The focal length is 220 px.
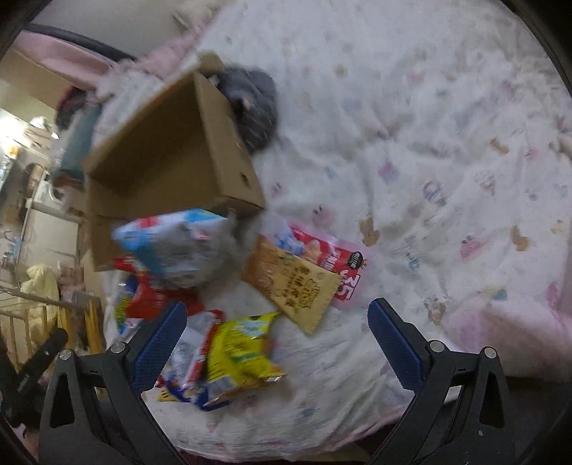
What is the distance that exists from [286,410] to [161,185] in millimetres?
358

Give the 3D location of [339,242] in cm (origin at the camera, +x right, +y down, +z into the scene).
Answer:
(5.9, 0.4, 20.5)

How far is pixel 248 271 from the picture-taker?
235 mm

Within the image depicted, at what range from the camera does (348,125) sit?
0.226 metres

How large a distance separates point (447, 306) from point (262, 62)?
0.479 metres

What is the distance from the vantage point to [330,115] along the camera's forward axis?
240 mm

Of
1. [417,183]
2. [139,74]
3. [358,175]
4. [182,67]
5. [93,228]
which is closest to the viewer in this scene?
[417,183]

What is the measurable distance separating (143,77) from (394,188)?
0.898 metres

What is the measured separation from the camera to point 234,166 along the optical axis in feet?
0.639

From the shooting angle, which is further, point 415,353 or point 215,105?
point 215,105

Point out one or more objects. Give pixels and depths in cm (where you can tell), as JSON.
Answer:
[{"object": "red-and-pink packet", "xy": [332, 257], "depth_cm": 20.1}, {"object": "yellow packet", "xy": [243, 354]}, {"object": "tan packet", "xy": [293, 282], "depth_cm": 20.6}]

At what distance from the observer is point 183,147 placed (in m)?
0.297

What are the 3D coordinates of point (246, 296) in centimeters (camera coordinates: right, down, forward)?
(-3.4, 6.3, 23.3)

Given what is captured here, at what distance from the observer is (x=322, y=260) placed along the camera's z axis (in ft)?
0.670

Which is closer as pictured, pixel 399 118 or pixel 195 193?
pixel 399 118

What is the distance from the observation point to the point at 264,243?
0.233 m

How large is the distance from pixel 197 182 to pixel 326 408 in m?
0.315

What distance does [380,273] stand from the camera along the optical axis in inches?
7.04
